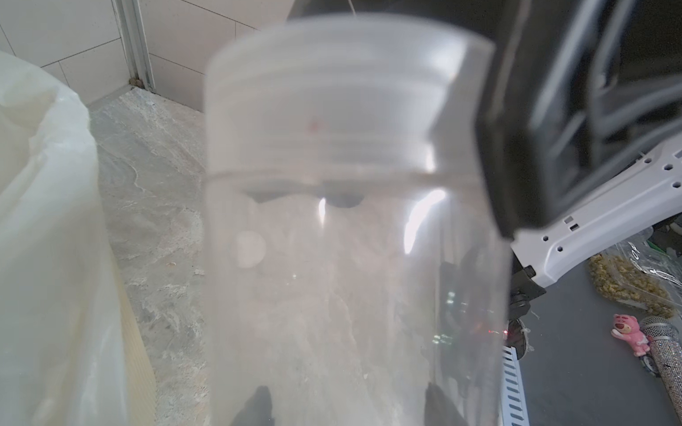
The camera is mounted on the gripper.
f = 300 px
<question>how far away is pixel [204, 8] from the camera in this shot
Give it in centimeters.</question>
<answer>about 59.4 centimeters</answer>
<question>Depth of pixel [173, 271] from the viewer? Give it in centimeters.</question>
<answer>about 40.8 centimeters</answer>
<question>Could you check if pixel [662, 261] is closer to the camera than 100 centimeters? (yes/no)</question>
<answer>yes</answer>
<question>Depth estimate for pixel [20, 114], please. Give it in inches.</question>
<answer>about 5.4 inches</answer>
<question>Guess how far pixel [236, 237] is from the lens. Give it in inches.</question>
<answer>about 2.8 inches</answer>
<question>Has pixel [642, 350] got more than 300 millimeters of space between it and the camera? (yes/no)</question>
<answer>yes</answer>
